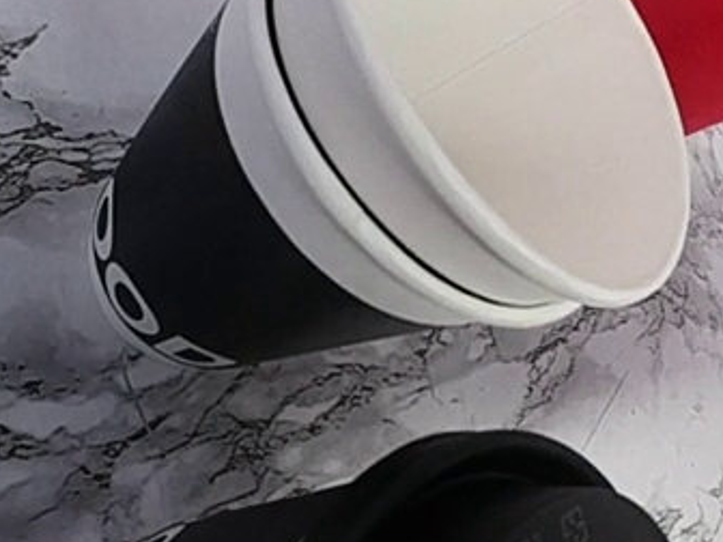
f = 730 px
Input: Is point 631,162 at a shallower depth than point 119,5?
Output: Yes
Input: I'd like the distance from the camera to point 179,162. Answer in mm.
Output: 124 mm
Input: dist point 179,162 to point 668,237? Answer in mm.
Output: 87 mm
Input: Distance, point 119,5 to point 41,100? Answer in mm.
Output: 46 mm
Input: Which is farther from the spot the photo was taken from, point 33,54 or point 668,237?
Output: Point 33,54
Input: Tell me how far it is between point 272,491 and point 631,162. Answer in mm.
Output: 130 mm
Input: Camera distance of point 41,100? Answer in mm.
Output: 187 mm
